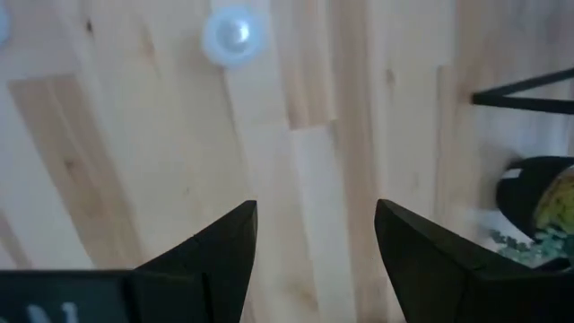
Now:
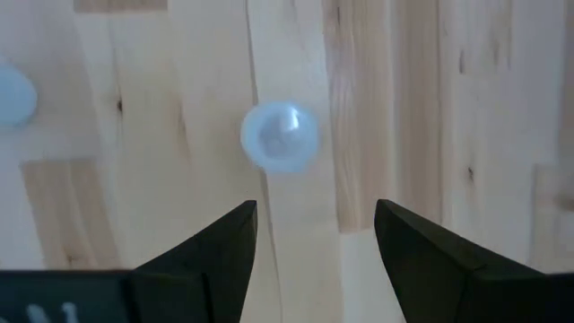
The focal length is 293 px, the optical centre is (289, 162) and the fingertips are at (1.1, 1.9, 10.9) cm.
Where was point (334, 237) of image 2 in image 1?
[287, 134]
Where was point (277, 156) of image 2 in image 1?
[233, 51]
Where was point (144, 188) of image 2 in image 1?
[123, 99]
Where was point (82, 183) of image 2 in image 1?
[66, 97]
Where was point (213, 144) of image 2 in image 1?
[177, 56]
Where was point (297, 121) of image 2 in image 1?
[246, 33]
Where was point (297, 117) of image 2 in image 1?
[246, 28]
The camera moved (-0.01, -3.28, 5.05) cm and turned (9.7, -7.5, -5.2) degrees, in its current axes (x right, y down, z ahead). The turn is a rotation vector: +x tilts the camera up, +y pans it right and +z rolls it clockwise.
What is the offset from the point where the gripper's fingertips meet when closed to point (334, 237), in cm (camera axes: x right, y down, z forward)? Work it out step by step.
Match in image 1: (287, 134)
Lens distortion: small
With the camera's turn undone = (287, 134) rotated by (-9.7, 7.5, 5.2) degrees = (326, 185)
Parallax in y = 185 − 237 = -52 px
Pixels from centre = 185 − 162 = 23 px
Depth = (focal length × move down − pixels from centre × move ahead) / parallax = (293 × (-3.28) − 23 × 5.05) / (-52) = (-961.04 − 116.15) / (-52) = -1077.19 / (-52) = 20.7 cm
Right of the camera = (x − centre x) × depth / focal length = (334 − 289) × 20.7 / 293 = 3.2 cm
Down from the camera = (y − centre y) × depth / focal length = (237 − 162) × 20.7 / 293 = 5.3 cm
From the fingertips = (right, down, depth) − fingertips = (3.2, 5.3, 20.7) − (1.1, 1.9, 10.9) = (2.1, 3.4, 9.8) cm
Is that point where the fingertips would close? no
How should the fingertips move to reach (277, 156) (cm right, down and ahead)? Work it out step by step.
Match in image 1: (233, 51)
Lens distortion: small
With the camera's turn undone = (233, 51) rotated by (-9.7, 7.5, 5.2) degrees = (281, 103)
Parallax in y = 103 − 156 = -53 px
Pixels from centre = 103 − 162 = -59 px
Depth = (focal length × move down − pixels from centre × move ahead) / parallax = (293 × (-3.28) − (-59) × 5.05) / (-53) = (-961.04 − (-297.95)) / (-53) = -663.09 / (-53) = 12.5 cm
Right of the camera = (x − centre x) × depth / focal length = (277 − 289) × 12.5 / 293 = -0.5 cm
Down from the camera = (y − centre y) × depth / focal length = (156 − 162) × 12.5 / 293 = -0.3 cm
From the fingertips = (right, down, depth) − fingertips = (-0.5, -0.3, 12.5) − (1.1, 1.9, 10.9) = (-1.6, -2.2, 1.6) cm
Is that point where the fingertips would close? no
